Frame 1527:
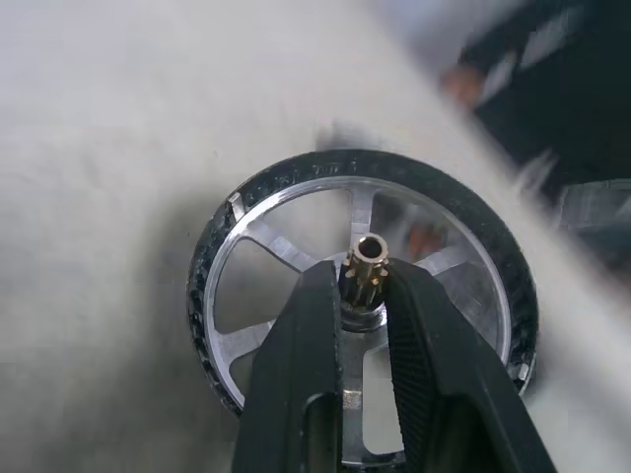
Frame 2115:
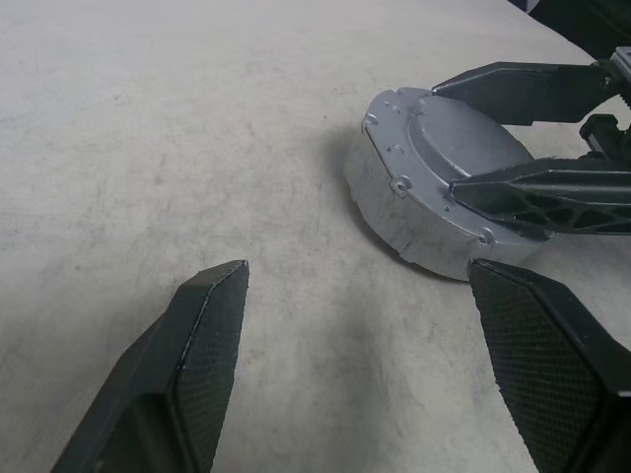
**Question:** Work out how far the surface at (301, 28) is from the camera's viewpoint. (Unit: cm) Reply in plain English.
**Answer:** 25.8 cm, roughly.

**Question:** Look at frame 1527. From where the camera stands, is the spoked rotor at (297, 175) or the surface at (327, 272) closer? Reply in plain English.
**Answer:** Going with the surface at (327, 272).

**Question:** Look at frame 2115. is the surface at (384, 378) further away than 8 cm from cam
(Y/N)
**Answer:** Y

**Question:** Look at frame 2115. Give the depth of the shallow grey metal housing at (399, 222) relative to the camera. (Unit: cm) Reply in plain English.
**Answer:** Roughly 14.1 cm from the viewpoint.

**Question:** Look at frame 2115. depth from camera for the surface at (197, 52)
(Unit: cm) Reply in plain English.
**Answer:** Its depth is about 19.8 cm.

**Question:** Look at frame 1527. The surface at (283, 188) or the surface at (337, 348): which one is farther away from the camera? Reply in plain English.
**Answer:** I'd go with the surface at (283, 188).

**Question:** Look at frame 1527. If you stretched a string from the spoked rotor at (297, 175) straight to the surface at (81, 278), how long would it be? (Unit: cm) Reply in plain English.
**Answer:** Roughly 6.5 cm in a straight line.

